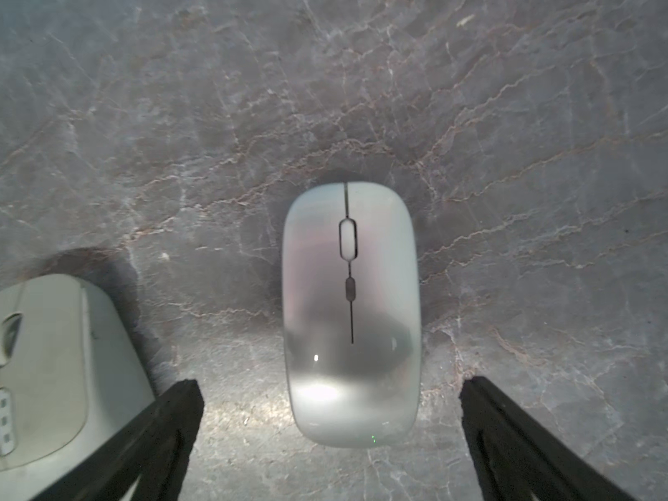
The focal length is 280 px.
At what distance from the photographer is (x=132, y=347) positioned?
0.455ft

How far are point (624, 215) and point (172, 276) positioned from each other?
21.8 centimetres

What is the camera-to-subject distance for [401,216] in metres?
0.116

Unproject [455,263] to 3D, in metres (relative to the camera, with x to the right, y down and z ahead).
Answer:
(0.058, 0.006, 0.135)

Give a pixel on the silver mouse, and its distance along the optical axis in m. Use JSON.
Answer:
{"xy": [350, 312], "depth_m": 0.114}

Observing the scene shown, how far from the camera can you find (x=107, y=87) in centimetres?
13.5

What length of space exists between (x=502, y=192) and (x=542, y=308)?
5.5 cm

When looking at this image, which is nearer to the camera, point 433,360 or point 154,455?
point 154,455

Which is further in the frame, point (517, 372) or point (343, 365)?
point (517, 372)

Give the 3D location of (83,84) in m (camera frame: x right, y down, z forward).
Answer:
(-0.124, -0.077, 0.135)

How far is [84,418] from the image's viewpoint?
113 mm

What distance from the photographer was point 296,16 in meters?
0.130

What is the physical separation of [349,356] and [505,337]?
0.079 meters

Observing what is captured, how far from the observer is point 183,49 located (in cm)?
13.3

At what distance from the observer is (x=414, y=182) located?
0.133m

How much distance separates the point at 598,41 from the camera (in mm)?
127

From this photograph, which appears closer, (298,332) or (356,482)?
(298,332)

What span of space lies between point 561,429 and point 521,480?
10.4 centimetres
